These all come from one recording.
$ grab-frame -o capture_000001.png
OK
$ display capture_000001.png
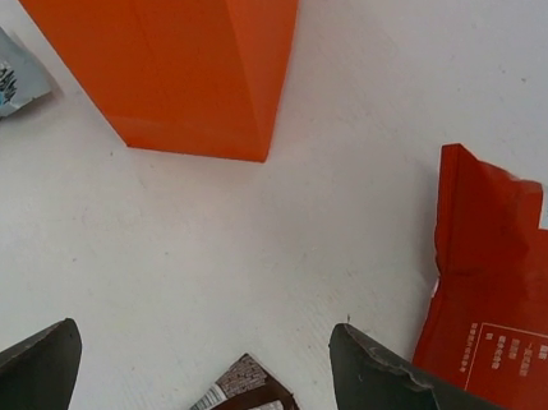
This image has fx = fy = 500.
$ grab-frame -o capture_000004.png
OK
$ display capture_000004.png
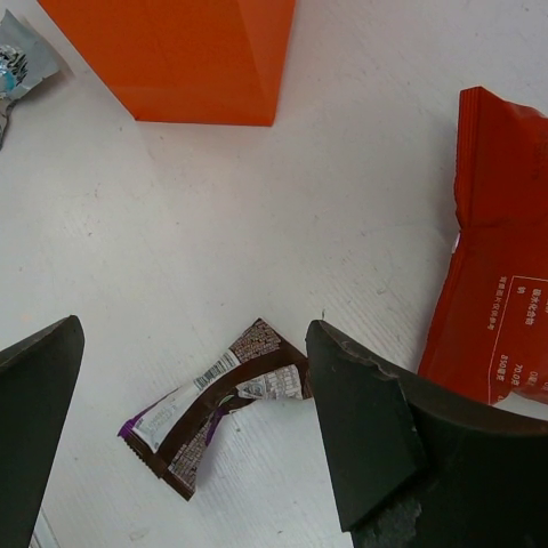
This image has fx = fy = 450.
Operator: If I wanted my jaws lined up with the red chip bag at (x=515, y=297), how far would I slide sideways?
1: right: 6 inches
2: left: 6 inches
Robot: 1: right: 6 inches
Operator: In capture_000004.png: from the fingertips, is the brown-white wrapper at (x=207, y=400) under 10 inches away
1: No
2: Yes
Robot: 2: Yes
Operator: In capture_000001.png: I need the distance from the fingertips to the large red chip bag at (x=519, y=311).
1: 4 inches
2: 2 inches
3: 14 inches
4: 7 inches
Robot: 4: 7 inches
